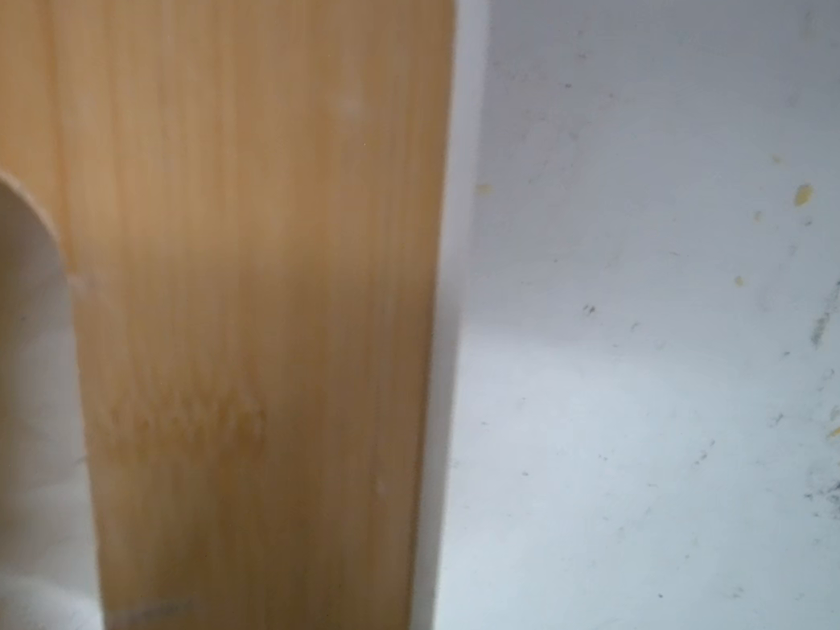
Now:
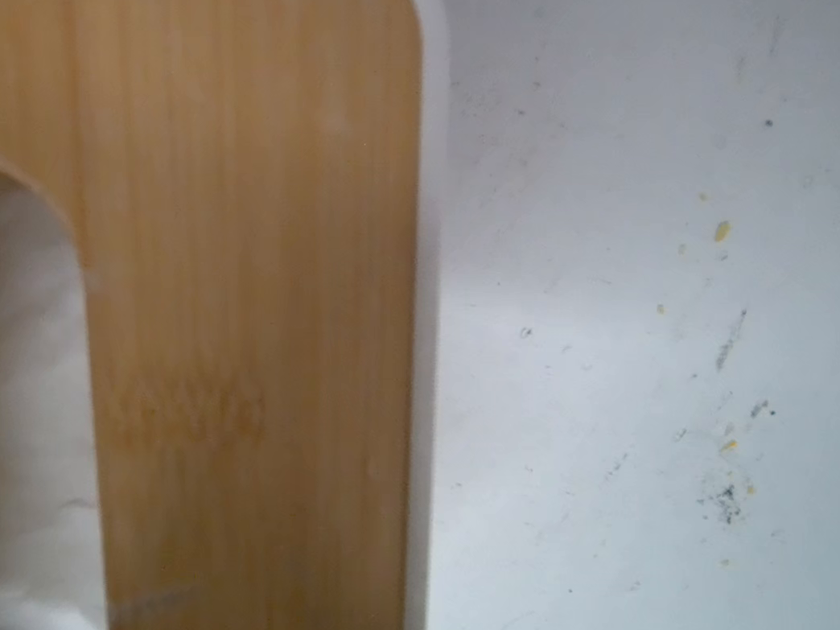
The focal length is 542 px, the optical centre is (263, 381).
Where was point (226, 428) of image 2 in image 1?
moved
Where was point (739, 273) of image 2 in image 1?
[828, 239]
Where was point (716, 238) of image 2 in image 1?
[797, 202]
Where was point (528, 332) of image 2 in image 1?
[590, 310]
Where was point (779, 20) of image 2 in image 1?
out of view
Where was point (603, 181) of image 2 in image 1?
[661, 149]
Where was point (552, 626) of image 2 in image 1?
out of view
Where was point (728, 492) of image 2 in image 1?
out of view
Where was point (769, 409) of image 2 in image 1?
out of view
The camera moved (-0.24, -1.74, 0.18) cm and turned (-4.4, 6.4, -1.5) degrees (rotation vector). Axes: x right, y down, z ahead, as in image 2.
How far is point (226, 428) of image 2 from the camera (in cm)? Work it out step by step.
In image 1: it moved, so can't triangulate
Depth by eye ≈ 6.8 cm
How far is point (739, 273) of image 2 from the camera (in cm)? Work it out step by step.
In image 1: (828, 239)
Lens distortion: small, but non-square pixels can throw off triangulation
Depth by eye ≈ 18.9 cm
